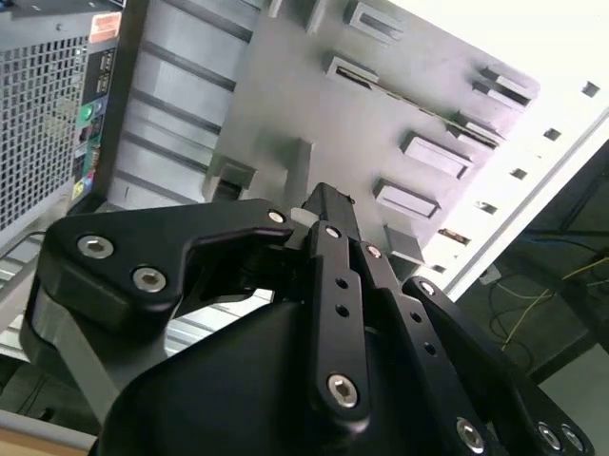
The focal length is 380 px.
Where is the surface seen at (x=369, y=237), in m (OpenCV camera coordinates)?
(0.064, 0.012, 0.363)

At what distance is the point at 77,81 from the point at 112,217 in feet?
0.69

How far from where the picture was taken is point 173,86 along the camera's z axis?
0.30 meters

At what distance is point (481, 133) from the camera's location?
0.28 metres

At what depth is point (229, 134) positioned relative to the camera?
316 mm

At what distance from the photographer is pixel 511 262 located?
1.31 metres

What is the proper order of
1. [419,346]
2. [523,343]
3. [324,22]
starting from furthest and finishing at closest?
[523,343] > [324,22] > [419,346]

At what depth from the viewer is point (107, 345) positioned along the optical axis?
6.8 cm

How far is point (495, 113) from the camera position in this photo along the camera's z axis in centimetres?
29.6

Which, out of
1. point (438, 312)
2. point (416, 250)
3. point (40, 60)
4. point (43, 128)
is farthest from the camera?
point (416, 250)

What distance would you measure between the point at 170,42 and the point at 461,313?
11.06 inches

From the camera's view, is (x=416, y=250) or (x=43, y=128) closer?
(x=43, y=128)

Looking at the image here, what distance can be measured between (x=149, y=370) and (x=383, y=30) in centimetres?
25.9

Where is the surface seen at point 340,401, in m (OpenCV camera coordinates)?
(0.006, 0.029, 0.062)

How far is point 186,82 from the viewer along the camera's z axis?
0.984 feet

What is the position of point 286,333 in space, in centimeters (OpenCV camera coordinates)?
(-0.3, 2.3, 8.1)

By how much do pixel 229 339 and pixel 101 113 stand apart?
0.929 ft

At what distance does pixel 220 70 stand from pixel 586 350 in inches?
75.81

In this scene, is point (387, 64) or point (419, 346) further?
point (387, 64)

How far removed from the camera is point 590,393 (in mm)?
1541

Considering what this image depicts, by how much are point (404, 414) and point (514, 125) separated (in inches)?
11.68

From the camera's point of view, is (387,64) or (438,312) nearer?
(438,312)

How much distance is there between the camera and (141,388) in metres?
0.06
